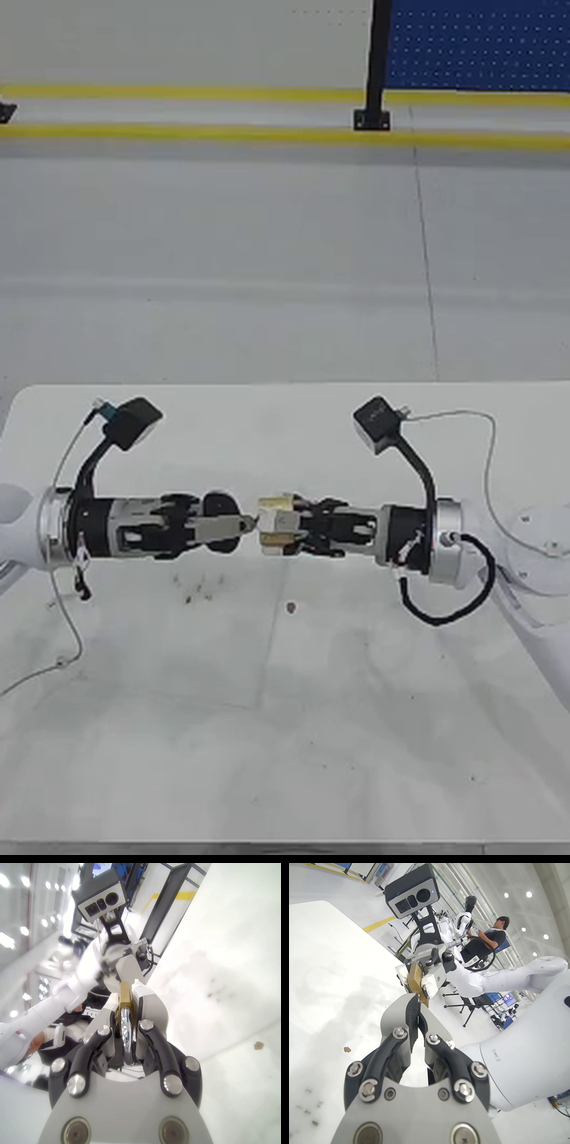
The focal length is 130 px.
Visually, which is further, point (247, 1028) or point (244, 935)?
point (244, 935)

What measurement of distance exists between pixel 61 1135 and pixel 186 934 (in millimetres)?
490

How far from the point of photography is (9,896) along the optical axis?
2.56 metres

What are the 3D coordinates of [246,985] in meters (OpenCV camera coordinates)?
(0.185, -0.030, 0.231)

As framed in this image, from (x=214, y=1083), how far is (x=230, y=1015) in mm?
130

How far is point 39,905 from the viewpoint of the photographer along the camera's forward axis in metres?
3.54

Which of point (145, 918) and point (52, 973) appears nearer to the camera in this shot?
point (145, 918)

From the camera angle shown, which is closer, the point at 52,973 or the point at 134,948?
the point at 134,948

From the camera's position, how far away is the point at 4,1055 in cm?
30.4

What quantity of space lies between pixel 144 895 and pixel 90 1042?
437.9 cm

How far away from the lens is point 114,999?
0.374 feet

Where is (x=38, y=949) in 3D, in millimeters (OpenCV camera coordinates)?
(-3603, -1916, 4044)

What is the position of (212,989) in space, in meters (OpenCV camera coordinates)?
(0.156, -0.030, 0.290)

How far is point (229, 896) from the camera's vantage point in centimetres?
28.8

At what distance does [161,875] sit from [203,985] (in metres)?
3.63

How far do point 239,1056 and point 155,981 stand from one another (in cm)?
36.1

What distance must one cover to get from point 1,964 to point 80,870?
4.34 meters

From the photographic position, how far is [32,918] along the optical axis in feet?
11.43

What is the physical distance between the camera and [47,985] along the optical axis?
442.3cm

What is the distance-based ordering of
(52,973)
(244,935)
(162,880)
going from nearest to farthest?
(244,935), (162,880), (52,973)

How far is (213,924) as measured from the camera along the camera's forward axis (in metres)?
0.32

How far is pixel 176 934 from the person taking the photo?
464 mm

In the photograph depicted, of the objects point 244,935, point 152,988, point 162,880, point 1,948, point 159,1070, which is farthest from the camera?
point 1,948
